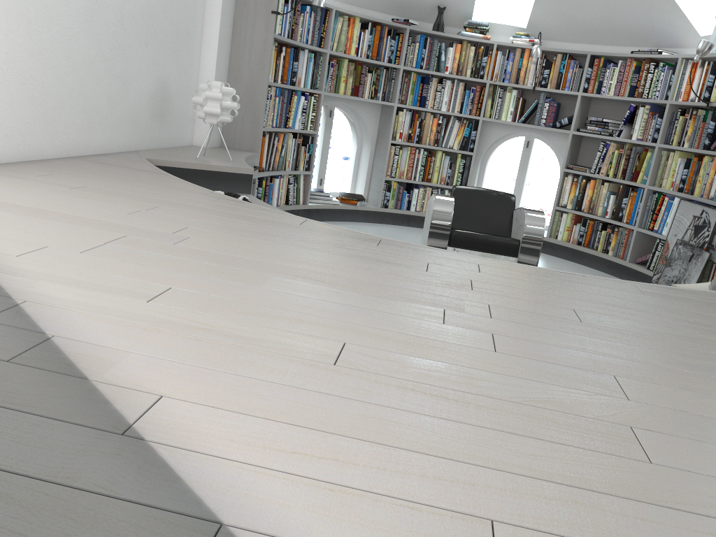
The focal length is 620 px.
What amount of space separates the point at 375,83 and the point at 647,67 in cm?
256

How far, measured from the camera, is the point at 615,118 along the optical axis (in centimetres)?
623

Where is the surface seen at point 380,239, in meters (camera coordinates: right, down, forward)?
(0.09, -0.04, 2.53)

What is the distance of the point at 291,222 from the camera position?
2.59 metres

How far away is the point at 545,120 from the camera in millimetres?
6372

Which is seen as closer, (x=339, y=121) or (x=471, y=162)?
(x=471, y=162)

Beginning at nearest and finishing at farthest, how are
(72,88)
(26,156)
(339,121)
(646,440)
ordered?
1. (646,440)
2. (26,156)
3. (72,88)
4. (339,121)

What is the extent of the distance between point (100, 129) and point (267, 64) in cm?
178

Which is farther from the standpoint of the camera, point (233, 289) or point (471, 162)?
point (471, 162)

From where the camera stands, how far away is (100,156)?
3598 millimetres

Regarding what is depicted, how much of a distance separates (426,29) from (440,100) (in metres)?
0.79

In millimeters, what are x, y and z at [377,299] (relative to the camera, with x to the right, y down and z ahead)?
(54, 138, 1726)

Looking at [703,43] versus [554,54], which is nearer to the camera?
[703,43]

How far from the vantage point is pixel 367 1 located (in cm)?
625

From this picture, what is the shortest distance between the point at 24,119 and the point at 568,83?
5.03 meters

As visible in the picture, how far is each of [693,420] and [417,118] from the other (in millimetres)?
5605

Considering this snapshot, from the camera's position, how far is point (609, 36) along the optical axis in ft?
20.2

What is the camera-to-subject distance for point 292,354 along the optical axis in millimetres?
1275

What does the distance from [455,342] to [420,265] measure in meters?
0.73

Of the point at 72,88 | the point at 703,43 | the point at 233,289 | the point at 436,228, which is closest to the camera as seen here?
the point at 233,289

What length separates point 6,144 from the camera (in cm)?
290

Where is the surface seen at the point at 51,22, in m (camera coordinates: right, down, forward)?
(-1.51, -1.12, 3.05)

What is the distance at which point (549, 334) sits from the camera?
1.66 metres
